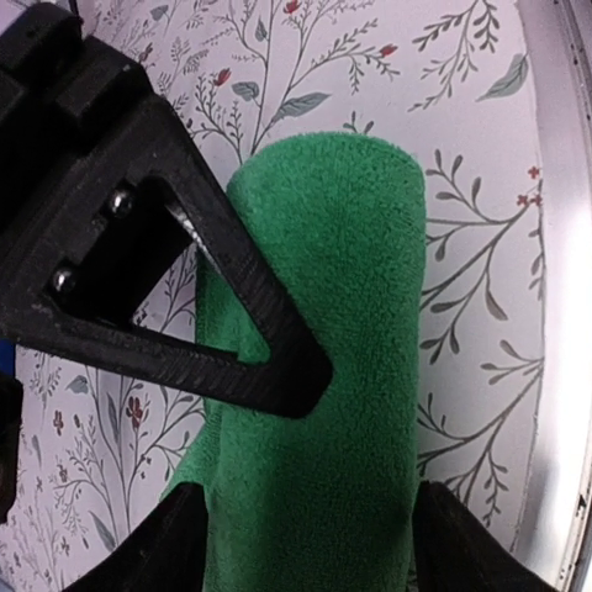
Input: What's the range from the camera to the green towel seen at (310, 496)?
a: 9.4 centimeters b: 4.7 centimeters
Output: a: 9.4 centimeters
